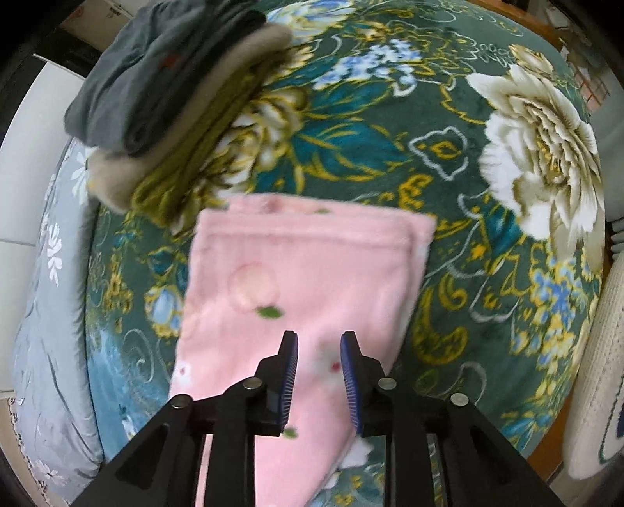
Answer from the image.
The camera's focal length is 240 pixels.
Seen from the camera, which is farther off, the spot at pixel [304, 90] or the spot at pixel [287, 286]?
The spot at pixel [304, 90]
Is it the case that the spot at pixel [170, 132] lies farther from the camera than the spot at pixel [270, 384]?
Yes
Find the distance between the spot at pixel [346, 71] and the camera. Give it in metres.
0.198 m
